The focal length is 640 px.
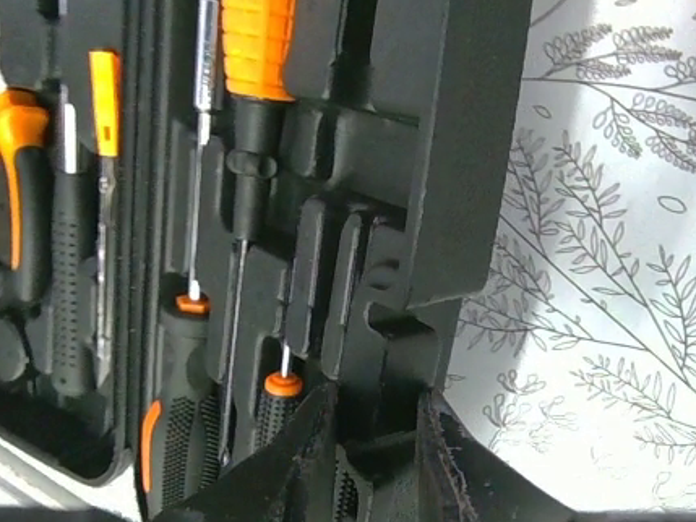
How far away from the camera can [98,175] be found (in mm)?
267

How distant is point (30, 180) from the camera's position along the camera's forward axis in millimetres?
277

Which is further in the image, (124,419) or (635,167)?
(124,419)

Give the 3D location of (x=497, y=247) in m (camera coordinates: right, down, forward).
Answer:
(0.049, -0.004, 0.209)

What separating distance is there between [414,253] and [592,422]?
0.371 feet

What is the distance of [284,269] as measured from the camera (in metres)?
0.160

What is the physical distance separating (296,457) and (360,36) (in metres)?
0.095

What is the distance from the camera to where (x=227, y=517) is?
7.2 cm

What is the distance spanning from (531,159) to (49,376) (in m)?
0.251

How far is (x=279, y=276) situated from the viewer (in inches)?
6.36

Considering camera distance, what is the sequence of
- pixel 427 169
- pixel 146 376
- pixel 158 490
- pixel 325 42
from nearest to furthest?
1. pixel 427 169
2. pixel 325 42
3. pixel 158 490
4. pixel 146 376

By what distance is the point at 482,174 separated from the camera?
0.135 m

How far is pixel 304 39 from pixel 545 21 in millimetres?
83

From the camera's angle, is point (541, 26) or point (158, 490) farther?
point (158, 490)

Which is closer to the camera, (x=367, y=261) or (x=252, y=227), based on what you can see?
(x=367, y=261)

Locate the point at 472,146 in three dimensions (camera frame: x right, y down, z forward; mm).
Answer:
(26, -23, 131)

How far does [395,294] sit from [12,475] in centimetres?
34.8

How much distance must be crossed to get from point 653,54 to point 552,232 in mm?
57

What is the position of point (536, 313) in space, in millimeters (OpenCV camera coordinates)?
(62, 17, 205)

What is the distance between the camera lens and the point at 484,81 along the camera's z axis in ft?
0.420

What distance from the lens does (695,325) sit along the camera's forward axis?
18.1 centimetres

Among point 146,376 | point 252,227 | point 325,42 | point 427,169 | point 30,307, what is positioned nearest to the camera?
point 427,169

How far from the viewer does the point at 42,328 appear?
29.7 centimetres
